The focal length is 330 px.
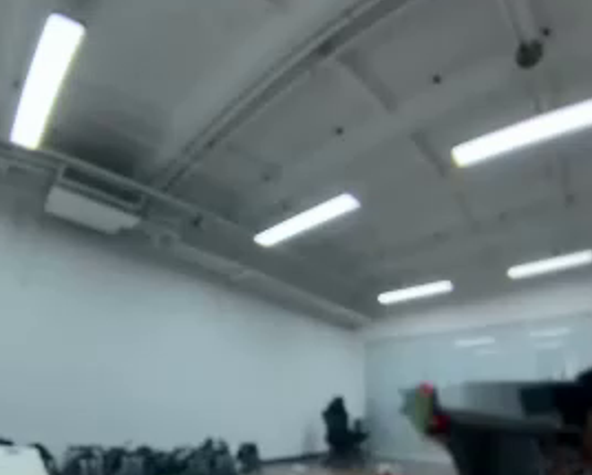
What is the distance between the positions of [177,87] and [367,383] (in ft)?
22.370

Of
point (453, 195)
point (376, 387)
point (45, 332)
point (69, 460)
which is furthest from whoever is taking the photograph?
point (376, 387)

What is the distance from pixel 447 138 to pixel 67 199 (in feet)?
14.096

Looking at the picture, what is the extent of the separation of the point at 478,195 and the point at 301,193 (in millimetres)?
2677

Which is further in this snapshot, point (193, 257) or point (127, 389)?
point (193, 257)

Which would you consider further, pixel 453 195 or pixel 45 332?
pixel 453 195

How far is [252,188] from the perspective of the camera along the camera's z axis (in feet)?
14.703

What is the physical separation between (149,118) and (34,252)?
1.936 metres

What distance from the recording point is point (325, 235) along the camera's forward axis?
5847mm

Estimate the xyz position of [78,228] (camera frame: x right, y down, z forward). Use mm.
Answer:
(-2560, -224, 3496)

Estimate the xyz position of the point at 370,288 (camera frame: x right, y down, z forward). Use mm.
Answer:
(1763, 1151, 7990)

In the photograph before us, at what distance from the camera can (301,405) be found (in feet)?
18.599

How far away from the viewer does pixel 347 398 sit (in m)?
7.001

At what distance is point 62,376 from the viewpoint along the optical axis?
2.745m

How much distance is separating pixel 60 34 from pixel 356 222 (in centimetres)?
465.8

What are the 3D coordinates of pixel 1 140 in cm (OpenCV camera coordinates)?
(-273.6, -114.8, 250.7)

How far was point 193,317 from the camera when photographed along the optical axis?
441.6cm

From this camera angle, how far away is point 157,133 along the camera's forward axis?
3198 millimetres

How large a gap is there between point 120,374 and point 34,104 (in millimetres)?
2969

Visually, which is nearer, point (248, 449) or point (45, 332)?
point (45, 332)

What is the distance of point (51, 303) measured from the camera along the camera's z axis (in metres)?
2.946

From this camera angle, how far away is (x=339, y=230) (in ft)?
18.851

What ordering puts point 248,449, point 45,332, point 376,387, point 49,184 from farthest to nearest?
point 376,387 > point 248,449 > point 49,184 > point 45,332
